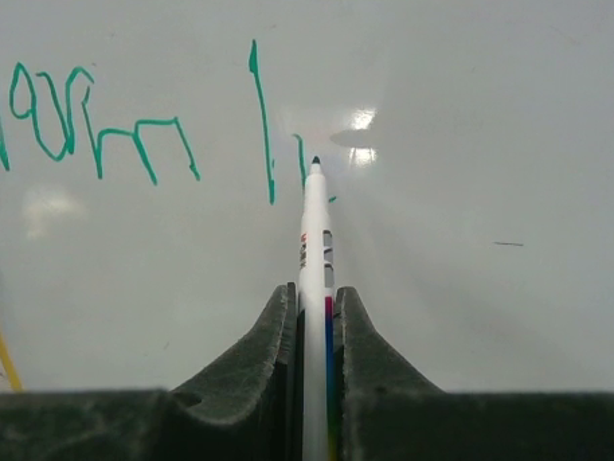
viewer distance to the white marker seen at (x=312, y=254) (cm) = 15.3
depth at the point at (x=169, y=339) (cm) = 27.9
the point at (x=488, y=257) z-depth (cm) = 21.2
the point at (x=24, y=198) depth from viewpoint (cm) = 26.2
